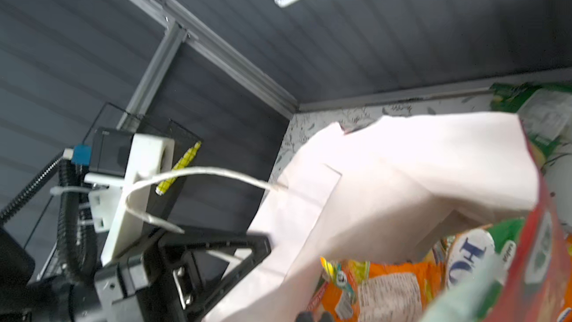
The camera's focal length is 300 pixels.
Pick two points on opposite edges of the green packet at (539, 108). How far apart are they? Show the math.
Actual size ≈ 10.9 cm
Edges: (507, 84), (564, 127)
Apparent size = √((564 - 507)² + (127 - 84)²) = 71 px
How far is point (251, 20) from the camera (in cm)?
62.0
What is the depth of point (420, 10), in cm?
45.5
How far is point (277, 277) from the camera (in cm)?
23.2
